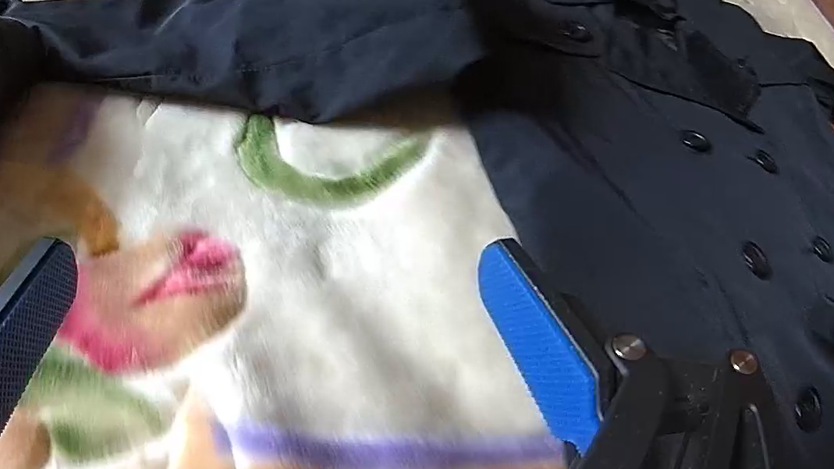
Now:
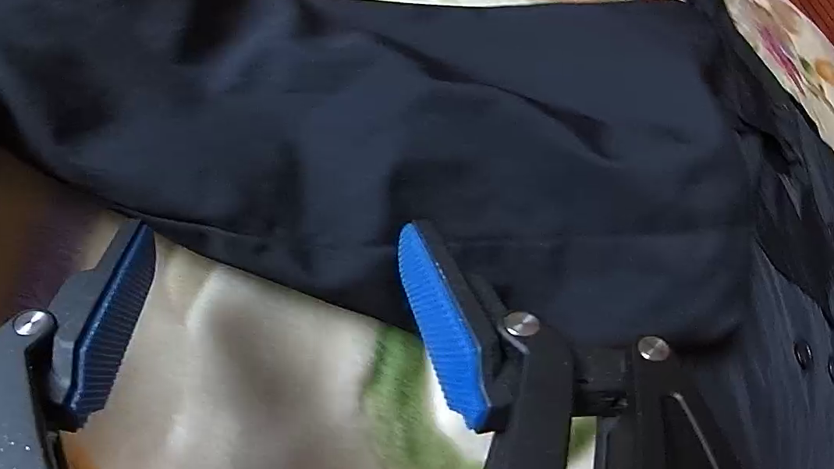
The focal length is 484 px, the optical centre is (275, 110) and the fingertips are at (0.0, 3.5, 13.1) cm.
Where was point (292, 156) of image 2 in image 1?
[193, 47]
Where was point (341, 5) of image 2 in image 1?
out of view
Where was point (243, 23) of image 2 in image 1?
[171, 5]
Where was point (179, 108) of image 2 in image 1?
[138, 40]
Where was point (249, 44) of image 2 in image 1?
[174, 12]
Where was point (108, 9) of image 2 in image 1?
[101, 10]
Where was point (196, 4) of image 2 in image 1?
[144, 0]
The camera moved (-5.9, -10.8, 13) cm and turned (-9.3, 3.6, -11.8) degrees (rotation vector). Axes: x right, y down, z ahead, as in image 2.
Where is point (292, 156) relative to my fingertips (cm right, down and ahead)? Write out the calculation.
In image 1: (193, 47)
Lens distortion: small
Corrected for the turn = (193, 47) rotated by (9.3, -3.6, 11.8) degrees = (181, -56)
Shift in y = -56 - 156 = -212 px
Pixels from centre = -56 - 110 = -166 px
Depth = (focal length × move down - pixels from centre × move ahead) / shift = (484 × (-10.8) - (-166) × 13) / (-212) = (-5227.2 - (-2158)) / (-212) = -3069.2 / (-212) = 14.5 cm
Right of the camera = (x - centre x) × depth / focal length = (292 - 275) × 14.5 / 484 = 0.5 cm
Down from the camera = (y - centre y) × depth / focal length = (156 - 110) × 14.5 / 484 = 1.4 cm
From the fingertips = (right, down, depth) - fingertips = (0.5, 1.4, 14.5) - (0.0, 3.5, 13.1) = (0.5, -2.1, 1.4) cm
Between the fingers? no
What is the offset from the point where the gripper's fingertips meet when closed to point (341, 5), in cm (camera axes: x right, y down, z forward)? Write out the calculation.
In image 1: out of view, so can't triangulate
Depth ≈ 18.3 cm
Right of the camera ≈ 2.6 cm
Down from the camera ≈ -4.1 cm
From the fingertips = (right, down, depth) - fingertips = (2.6, -4.1, 18.3) - (0.0, 3.5, 13.1) = (2.6, -7.6, 5.2) cm
Between the fingers? no
